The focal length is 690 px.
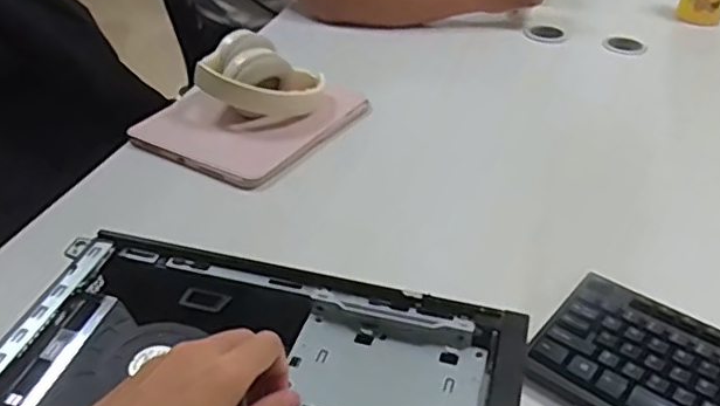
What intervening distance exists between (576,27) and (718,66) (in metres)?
0.23

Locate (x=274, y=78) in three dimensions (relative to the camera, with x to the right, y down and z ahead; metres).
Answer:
(-0.103, -0.145, 0.844)

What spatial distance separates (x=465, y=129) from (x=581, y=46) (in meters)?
0.35

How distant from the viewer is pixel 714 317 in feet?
2.04

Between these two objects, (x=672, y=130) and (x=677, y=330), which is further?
(x=672, y=130)

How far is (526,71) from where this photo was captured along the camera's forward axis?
104.0cm

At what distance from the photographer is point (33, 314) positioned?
1.447 ft

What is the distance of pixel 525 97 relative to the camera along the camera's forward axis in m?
0.98

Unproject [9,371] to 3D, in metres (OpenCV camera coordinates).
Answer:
(-0.211, 0.102, 0.410)

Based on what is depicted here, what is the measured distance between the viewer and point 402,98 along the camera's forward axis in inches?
36.60

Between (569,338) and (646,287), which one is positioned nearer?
(569,338)

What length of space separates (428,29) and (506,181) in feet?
1.49

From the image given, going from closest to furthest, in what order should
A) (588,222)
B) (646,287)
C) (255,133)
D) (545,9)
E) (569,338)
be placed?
(569,338)
(646,287)
(588,222)
(255,133)
(545,9)

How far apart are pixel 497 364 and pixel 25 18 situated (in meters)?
0.69

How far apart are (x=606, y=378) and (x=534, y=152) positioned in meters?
0.42

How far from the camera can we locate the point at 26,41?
832 millimetres

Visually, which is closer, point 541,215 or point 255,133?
point 541,215

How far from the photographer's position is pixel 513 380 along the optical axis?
1.361ft

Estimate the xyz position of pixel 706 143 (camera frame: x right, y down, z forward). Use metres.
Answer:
(0.452, -0.075, 0.918)

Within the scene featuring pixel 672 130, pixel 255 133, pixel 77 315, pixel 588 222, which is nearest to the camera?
pixel 77 315

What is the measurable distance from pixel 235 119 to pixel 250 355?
0.54 metres

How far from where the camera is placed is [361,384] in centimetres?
42.3

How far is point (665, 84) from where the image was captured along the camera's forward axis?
1044 millimetres
